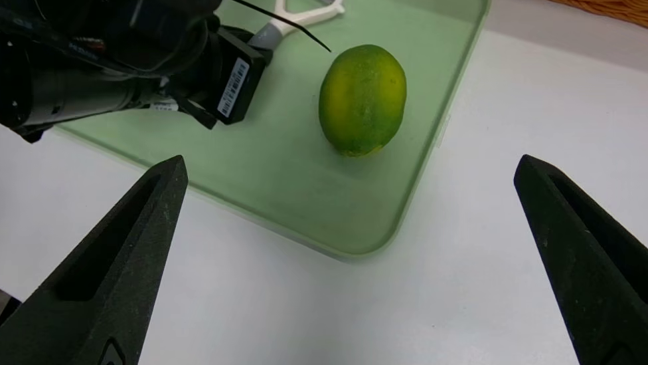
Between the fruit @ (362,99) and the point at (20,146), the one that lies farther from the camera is the point at (20,146).
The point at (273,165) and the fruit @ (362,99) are 10.1 cm apart.
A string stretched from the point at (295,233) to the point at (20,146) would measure 28.1 cm.
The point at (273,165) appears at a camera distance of 35.6 cm.
